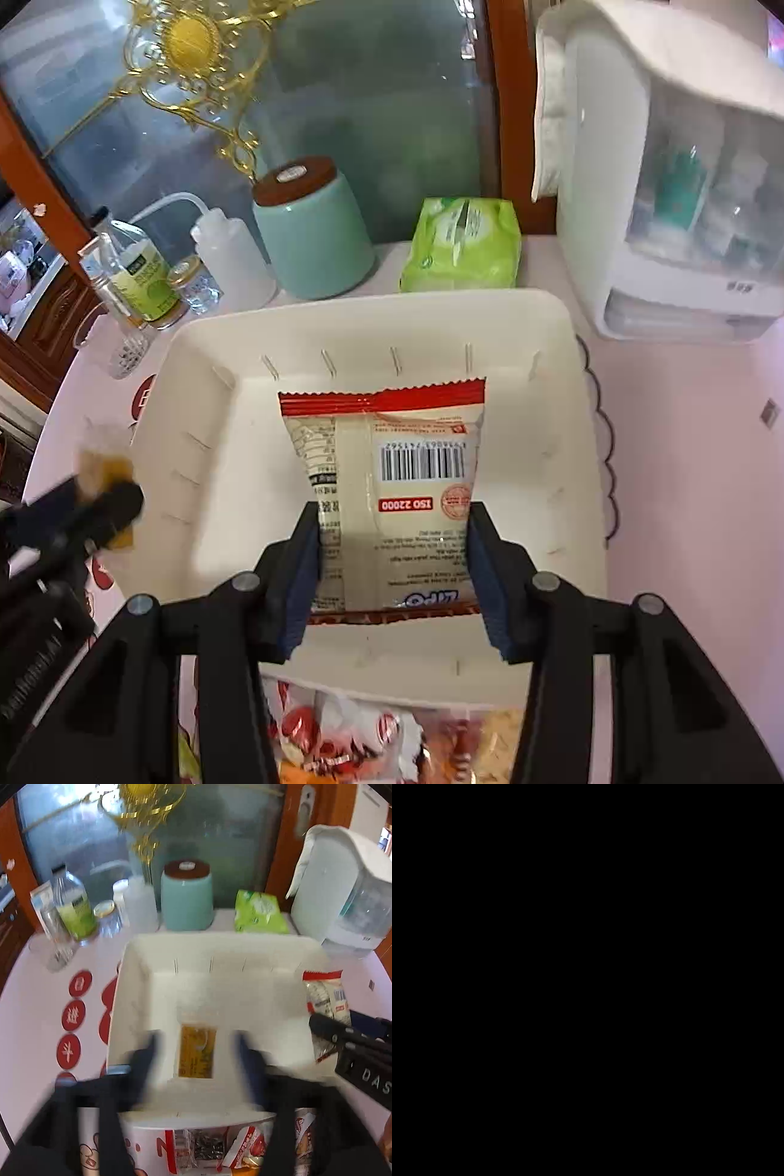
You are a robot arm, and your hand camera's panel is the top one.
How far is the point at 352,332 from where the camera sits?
28.2 centimetres

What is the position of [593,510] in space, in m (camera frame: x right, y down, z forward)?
(0.100, 0.058, 0.156)

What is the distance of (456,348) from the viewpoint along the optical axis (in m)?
0.283

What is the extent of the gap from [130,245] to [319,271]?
25.7 centimetres

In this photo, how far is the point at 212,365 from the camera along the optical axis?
32.1 cm

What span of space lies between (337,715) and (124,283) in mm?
490

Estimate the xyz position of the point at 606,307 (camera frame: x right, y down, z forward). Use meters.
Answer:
(0.178, -0.073, 0.265)

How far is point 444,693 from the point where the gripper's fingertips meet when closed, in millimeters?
102

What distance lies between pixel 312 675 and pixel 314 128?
19.12 inches

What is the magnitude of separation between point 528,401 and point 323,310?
0.568 feet

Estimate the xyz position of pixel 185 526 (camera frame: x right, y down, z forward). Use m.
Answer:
(-0.180, 0.115, 0.267)

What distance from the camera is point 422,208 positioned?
0.355m

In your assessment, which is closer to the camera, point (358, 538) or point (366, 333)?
point (358, 538)

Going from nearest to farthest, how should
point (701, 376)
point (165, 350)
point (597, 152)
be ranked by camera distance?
point (597, 152), point (701, 376), point (165, 350)

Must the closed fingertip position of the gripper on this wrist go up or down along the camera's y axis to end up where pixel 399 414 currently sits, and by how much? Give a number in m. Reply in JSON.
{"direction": "up", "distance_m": 0.037}

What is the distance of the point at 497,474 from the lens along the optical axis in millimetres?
256

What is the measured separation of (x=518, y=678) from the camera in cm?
15.1

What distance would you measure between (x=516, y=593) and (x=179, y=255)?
21.55 inches

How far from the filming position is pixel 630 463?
0.239 meters

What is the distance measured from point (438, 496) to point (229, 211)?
0.476 m

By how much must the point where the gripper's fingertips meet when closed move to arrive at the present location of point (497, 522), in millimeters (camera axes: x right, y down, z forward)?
(73, 46, 112)

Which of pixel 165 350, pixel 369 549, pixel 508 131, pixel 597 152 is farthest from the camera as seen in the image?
pixel 165 350

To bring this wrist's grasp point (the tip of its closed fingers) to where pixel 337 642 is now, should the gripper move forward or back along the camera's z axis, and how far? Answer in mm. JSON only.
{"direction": "forward", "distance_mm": 74}

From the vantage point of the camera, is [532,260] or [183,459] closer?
[183,459]

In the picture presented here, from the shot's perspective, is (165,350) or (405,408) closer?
(405,408)

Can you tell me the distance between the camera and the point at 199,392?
30.4 cm

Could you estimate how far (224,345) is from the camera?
306 mm
